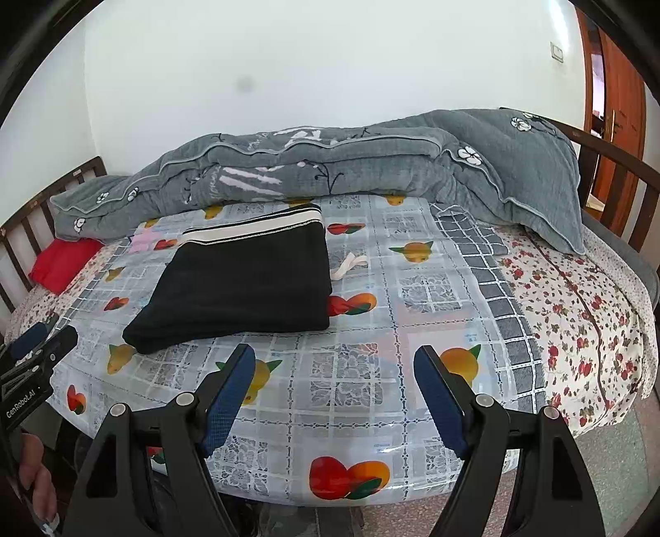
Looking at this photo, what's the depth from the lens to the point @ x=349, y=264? 431 millimeters
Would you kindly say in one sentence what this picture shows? It shows a wide-angle view of a bed where a folded black cloth rests on a fruit-patterned sheet, with black gripper jaws in the foreground.
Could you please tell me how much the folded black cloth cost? Sorry, the photo can't show its price.
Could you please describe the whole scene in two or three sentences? A bed with a dark slatted frame stands against a white wall, with a grey-green blanket bunched along its far side and a red item near the left end. A folded black cloth with a pale striped edge lies on a fruit-patterned plastic sheet, which is spread over floral bedding. Black gripper jaws with blue-grey pads reach in from the bottom, and a brown wooden door is visible at the upper right.
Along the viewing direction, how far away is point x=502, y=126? 482 millimeters
